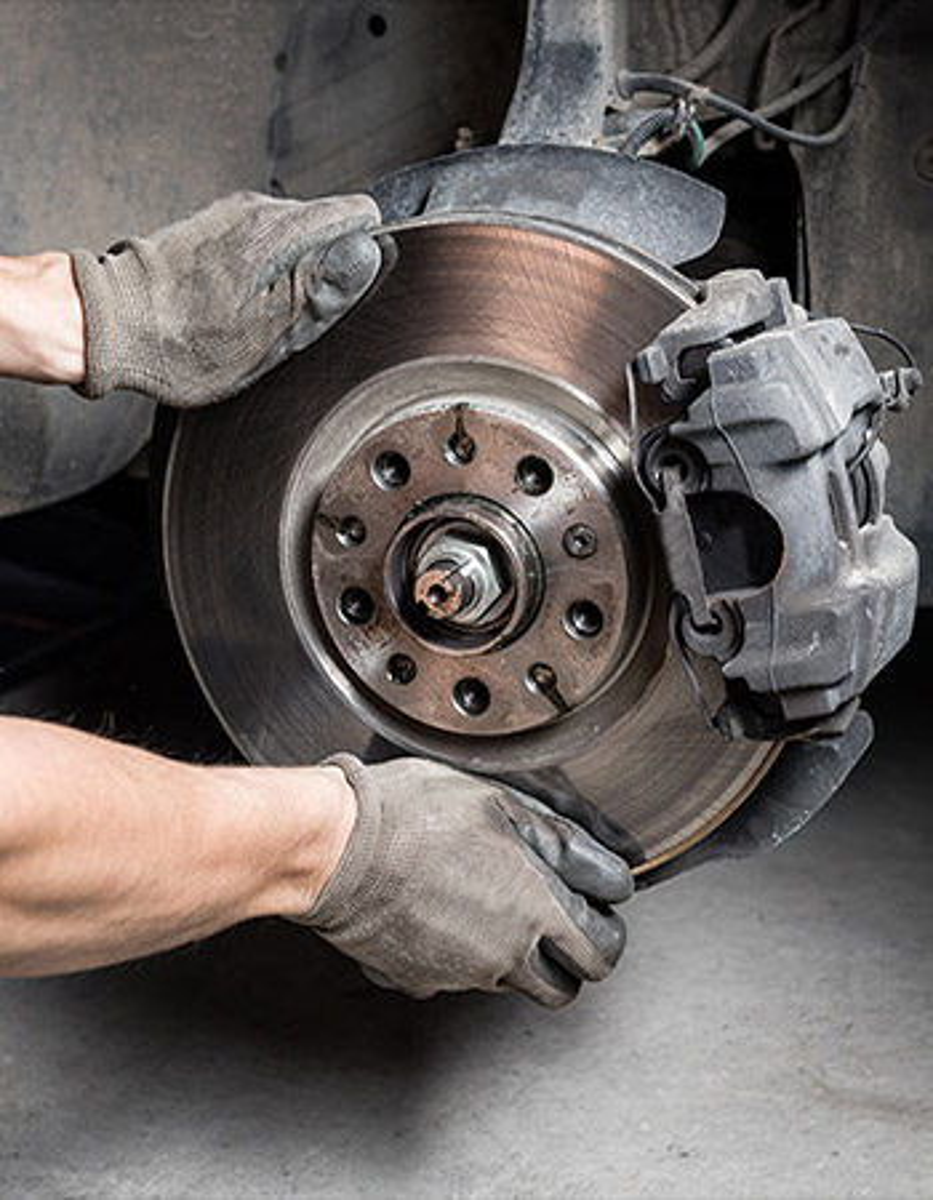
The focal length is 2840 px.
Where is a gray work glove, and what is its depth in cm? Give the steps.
Position in the image: (470, 889)
Edges: (347, 849), (622, 937)
Span in pixels = sqrt((622 - 347)^2 + (937 - 849)^2) = 289 px
Real span ≈ 13.3 cm
Depth = focal length * real span / span in pixels = 2840 * 13.3 / 289 = 130.7 cm
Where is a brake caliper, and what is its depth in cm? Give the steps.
Position in the image: (774, 510)
Edges: (747, 270), (806, 734)
Span in pixels = sqrt((806 - 747)^2 + (734 - 270)^2) = 468 px
Real span ≈ 19.9 cm
Depth = focal length * real span / span in pixels = 2840 * 19.9 / 468 = 120.8 cm
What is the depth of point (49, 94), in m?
1.529
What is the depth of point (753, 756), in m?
1.298
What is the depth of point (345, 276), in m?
1.300
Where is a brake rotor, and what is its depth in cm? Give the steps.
Position in the image: (457, 540)
Edges: (398, 230), (638, 865)
Span in pixels = sqrt((638 - 398)^2 + (865 - 230)^2) = 679 px
Real span ≈ 31.4 cm
Depth = focal length * real span / span in pixels = 2840 * 31.4 / 679 = 131.3 cm
